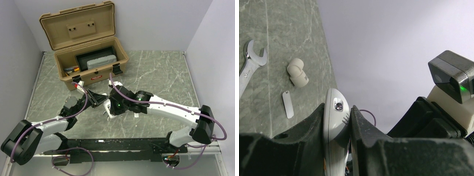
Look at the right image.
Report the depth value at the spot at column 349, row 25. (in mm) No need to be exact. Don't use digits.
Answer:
seven hundred twenty-five millimetres
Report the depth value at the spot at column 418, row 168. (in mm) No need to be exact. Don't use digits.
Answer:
thirty-one millimetres
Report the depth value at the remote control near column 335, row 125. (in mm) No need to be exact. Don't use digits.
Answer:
one hundred four millimetres
